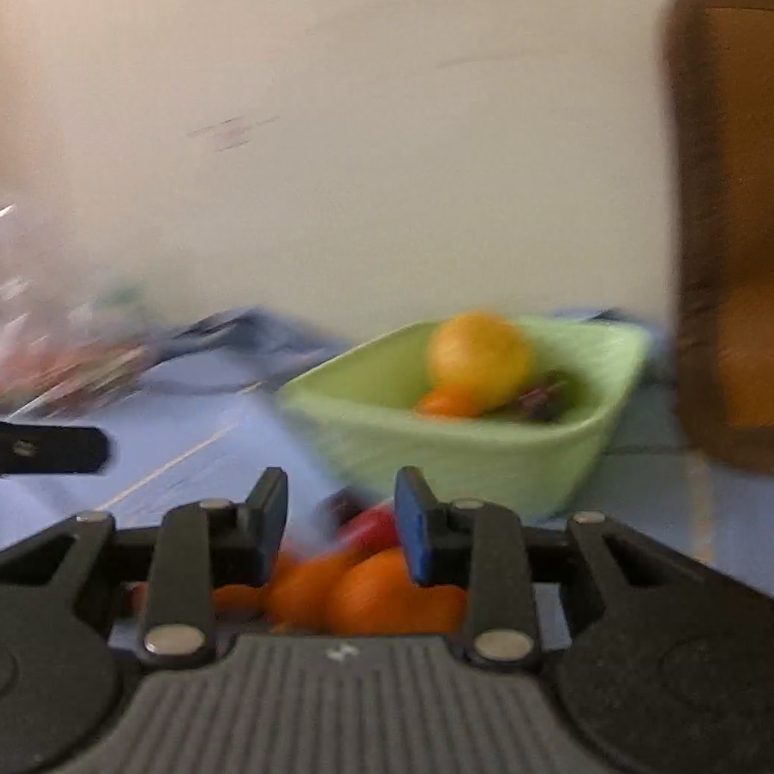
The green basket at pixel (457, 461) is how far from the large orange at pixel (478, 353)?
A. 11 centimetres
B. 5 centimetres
A
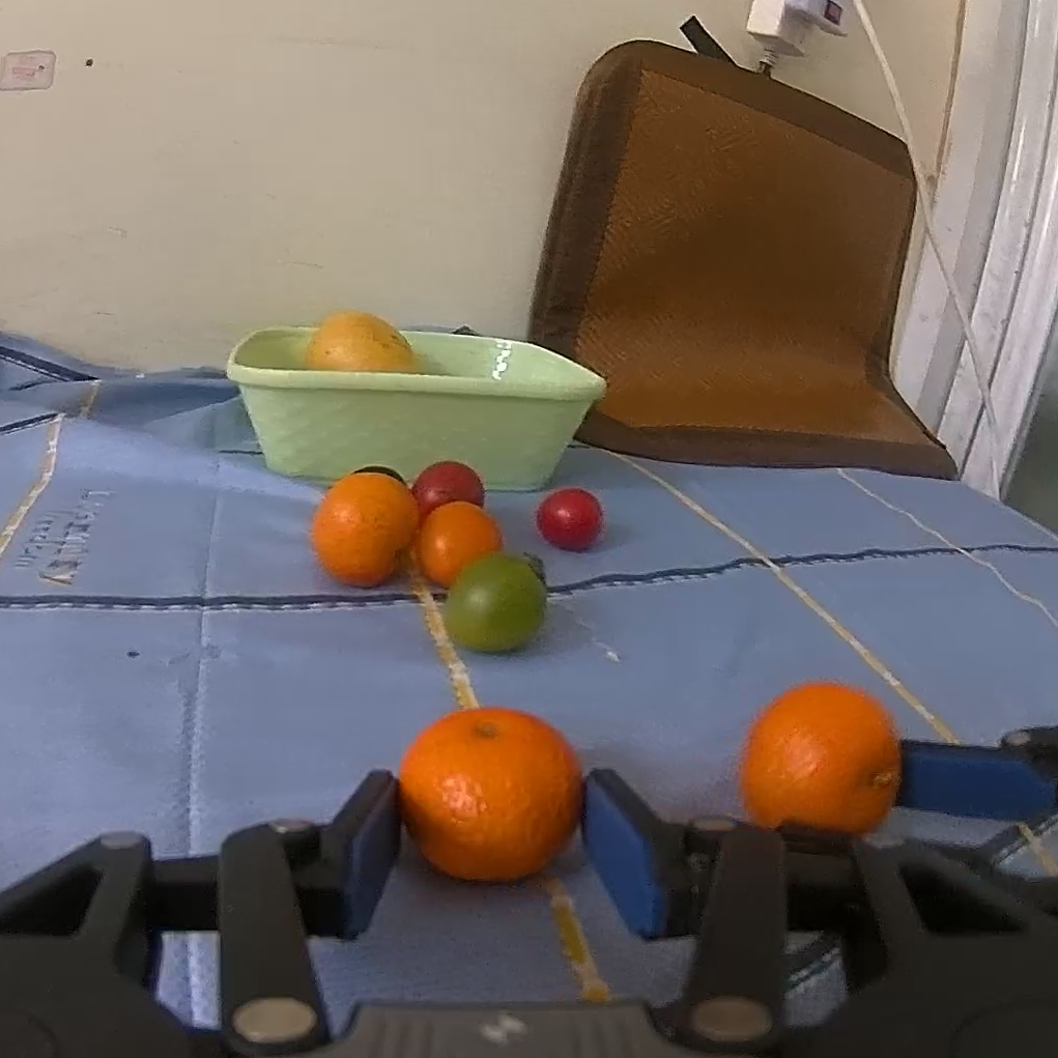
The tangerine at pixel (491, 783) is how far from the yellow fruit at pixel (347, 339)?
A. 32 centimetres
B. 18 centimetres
A
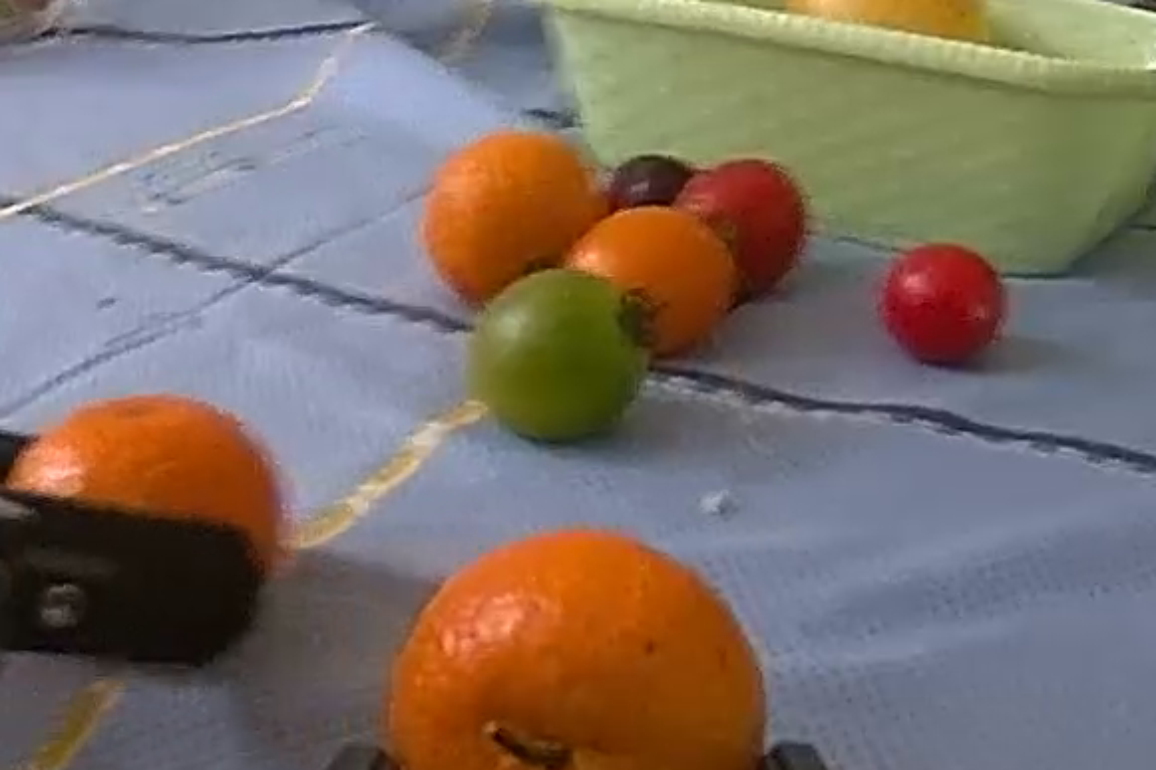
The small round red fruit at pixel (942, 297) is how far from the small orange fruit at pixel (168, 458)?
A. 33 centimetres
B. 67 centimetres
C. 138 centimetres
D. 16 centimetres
D
